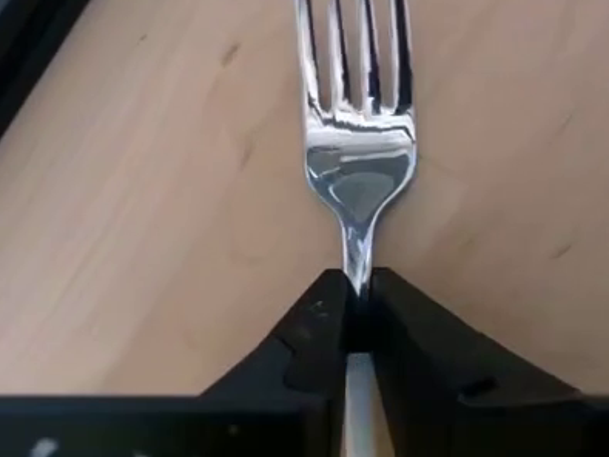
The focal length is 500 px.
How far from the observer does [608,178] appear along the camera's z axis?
0.090 m

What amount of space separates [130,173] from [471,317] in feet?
0.263

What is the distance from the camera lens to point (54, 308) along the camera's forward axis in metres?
0.119

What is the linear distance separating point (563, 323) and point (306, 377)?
0.055 metres

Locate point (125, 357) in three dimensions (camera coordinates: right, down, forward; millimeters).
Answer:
(-40, 29, 114)

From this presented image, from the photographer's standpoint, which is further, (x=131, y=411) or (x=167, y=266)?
(x=167, y=266)

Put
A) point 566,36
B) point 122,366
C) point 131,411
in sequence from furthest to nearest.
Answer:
point 122,366, point 566,36, point 131,411

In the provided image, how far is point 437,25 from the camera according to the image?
0.099m

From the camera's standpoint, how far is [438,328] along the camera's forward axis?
0.249ft

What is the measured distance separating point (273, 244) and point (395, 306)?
0.032 m

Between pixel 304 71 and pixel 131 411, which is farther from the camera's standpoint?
pixel 304 71

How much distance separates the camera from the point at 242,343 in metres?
0.107

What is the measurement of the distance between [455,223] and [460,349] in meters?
0.034

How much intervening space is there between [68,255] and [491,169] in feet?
0.315

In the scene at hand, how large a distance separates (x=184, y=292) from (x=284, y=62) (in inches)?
2.15

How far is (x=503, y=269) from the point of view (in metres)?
0.094

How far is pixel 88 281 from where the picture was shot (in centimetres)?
11.7

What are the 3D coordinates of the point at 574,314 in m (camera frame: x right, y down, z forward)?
(0.050, 0.016, 0.091)

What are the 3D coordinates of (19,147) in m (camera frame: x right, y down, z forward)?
(-0.071, -0.020, 0.123)

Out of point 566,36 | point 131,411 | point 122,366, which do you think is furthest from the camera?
point 122,366

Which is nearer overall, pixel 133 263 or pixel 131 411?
pixel 131 411

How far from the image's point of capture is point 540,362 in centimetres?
9.2

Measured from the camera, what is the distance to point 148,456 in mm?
36
